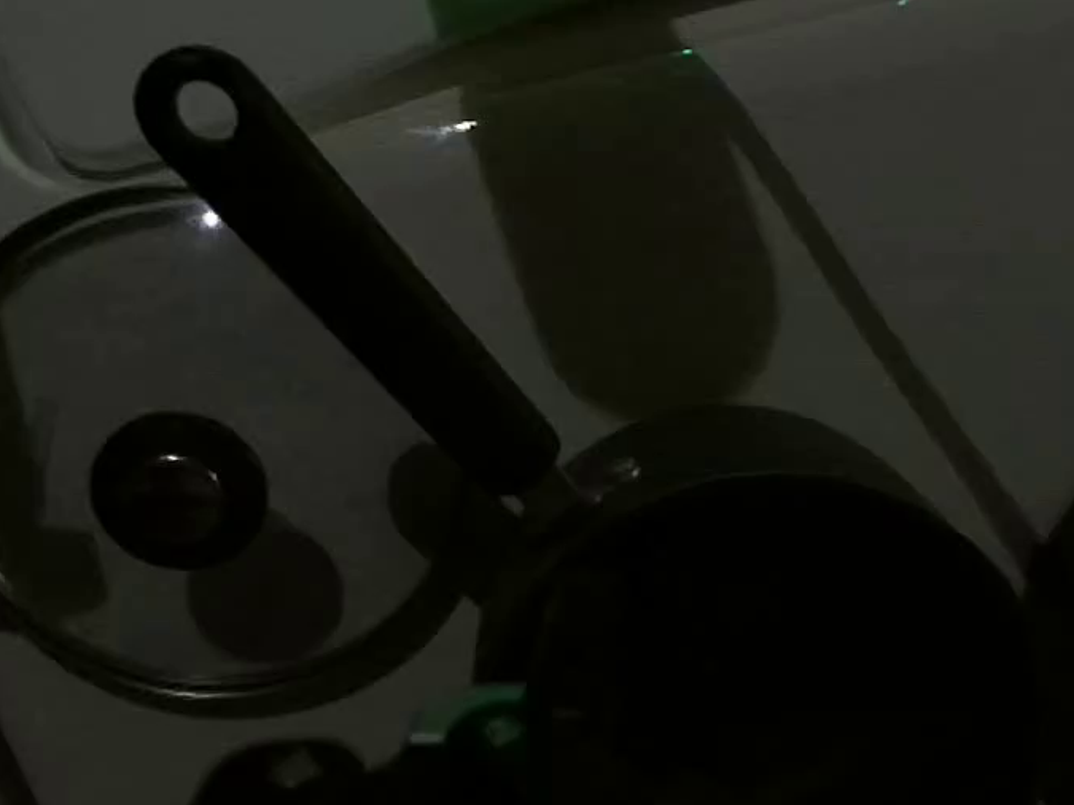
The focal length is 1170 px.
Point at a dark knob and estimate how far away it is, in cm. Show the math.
Position in the image: (177, 493)
Endpoints: (179, 412), (179, 570)
Apparent span = 570 - 412 = 158 px
Physical span ≈ 5.2 cm
Distance from the camera = focal length × physical span / apparent span = 1170 × 5.2 / 158 = 38.5 cm
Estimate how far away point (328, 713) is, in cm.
46.2
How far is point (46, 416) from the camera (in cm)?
41.9
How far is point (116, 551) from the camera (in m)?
0.434
